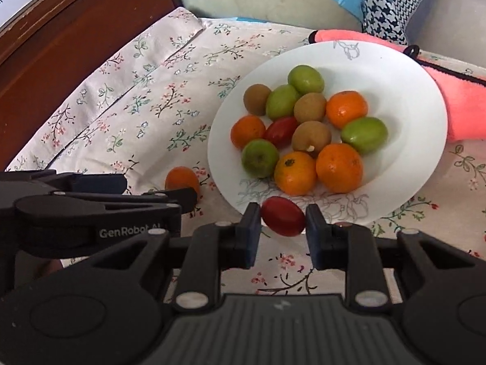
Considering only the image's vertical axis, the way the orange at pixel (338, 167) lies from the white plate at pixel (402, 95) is down.
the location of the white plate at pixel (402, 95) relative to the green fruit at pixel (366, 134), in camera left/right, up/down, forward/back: 4.5 centimeters right, 3.5 centimeters up and 3.6 centimeters forward
